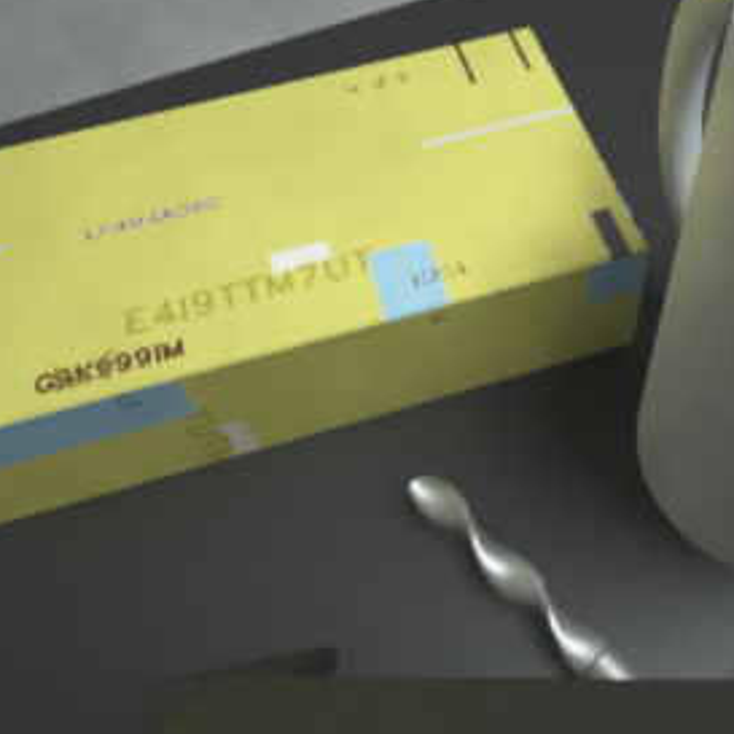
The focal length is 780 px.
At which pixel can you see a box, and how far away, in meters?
(240,275), 0.190 meters

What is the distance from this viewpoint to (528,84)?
212mm

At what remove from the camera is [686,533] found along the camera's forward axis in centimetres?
17.0

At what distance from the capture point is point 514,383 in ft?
0.670

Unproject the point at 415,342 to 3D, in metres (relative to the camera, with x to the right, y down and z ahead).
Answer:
(0.013, -0.005, 0.185)

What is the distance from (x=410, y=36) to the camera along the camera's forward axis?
29.3cm

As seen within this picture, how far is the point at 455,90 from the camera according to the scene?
0.705 ft

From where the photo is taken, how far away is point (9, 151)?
8.96 inches

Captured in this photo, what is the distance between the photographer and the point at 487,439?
7.72 inches

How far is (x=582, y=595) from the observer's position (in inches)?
6.64

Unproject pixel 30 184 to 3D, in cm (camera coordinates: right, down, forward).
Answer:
(-7.9, -4.3, 21.9)
